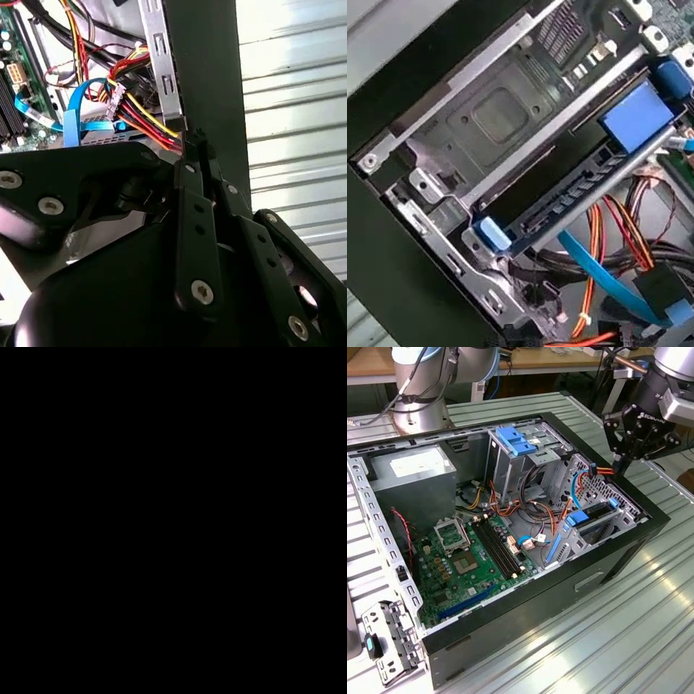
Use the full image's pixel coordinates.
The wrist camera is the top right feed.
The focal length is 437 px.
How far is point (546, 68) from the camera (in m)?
0.34
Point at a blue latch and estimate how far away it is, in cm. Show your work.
Location: (674, 79)
Endpoints: (660, 63), (684, 99)
Size in pixels = √((684 − 660)² + (99 − 63)²) = 43 px
Physical size ≈ 1.9 cm
Distance = focal length × physical size / size in pixels = 437 × 1.9 / 43 = 19.3 cm
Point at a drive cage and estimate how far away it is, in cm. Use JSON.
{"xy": [501, 129], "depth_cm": 34.8}
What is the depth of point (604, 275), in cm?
23.6
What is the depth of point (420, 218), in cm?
18.6
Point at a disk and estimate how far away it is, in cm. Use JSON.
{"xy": [577, 194], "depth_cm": 20.5}
